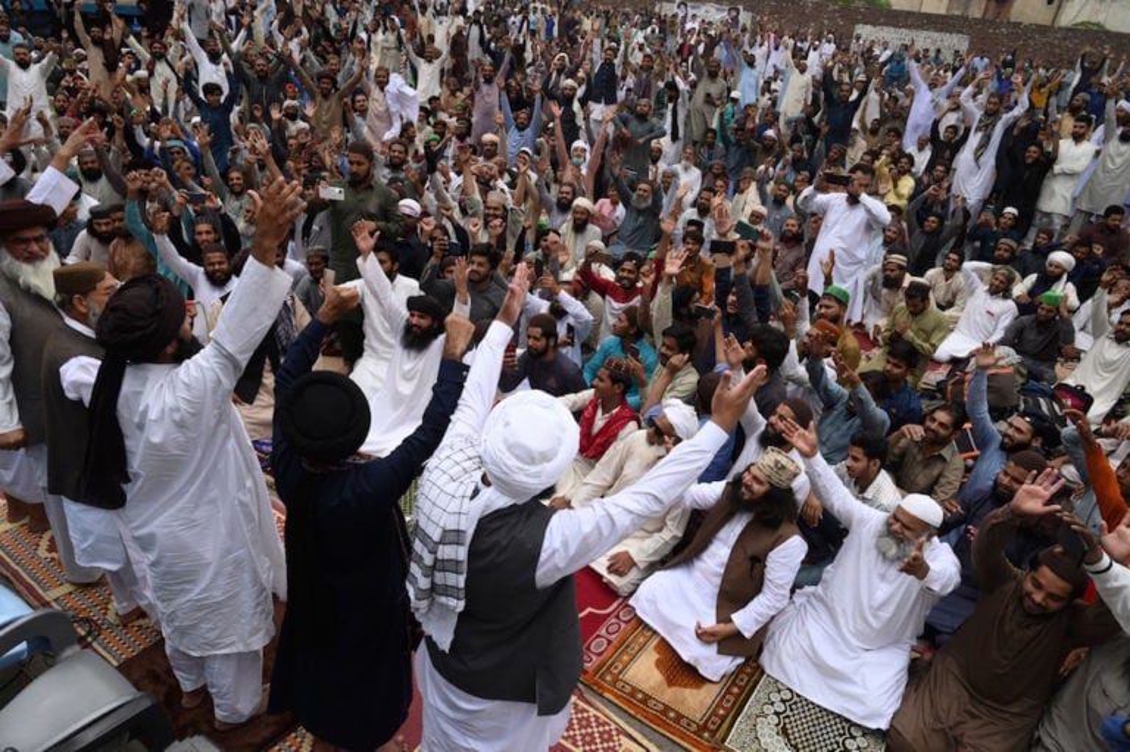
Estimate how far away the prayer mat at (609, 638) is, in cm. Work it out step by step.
Edge pixels: (632, 610), (584, 669)
Real span ≈ 35.8 cm
Span in pixels = sqrt((632 - 584)^2 + (669 - 610)^2) = 76 px
Focal length ≈ 710 px
Depth = focal length * real span / span in pixels = 710 * 35.8 / 76 = 334.4 cm
